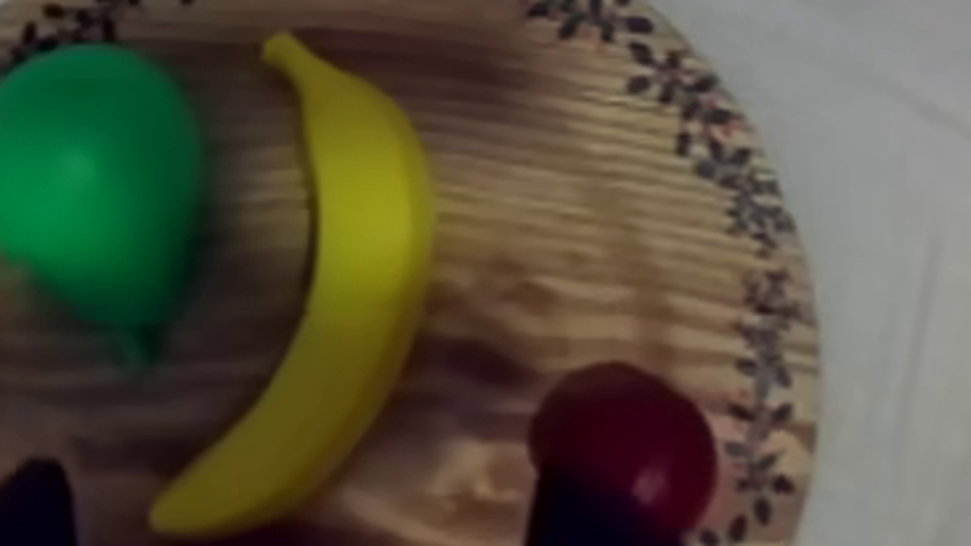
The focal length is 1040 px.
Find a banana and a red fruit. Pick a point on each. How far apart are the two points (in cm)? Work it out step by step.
Banana: at (271, 459), depth ≈ 27.5 cm
Red fruit: at (619, 433), depth ≈ 26.7 cm
Difference across the image ≈ 9.3 cm
Depth difference = 27.5 - 26.7 = 0.8 cm
Total distance = sqrt(difference across the image^2 + depth difference^2) = sqrt(9.3^2 + 0.8^2) = 9.3 cm
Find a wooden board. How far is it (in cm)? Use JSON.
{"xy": [619, 253], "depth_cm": 30.2}
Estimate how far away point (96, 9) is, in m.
0.300
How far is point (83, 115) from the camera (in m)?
0.252
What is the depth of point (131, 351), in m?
0.301
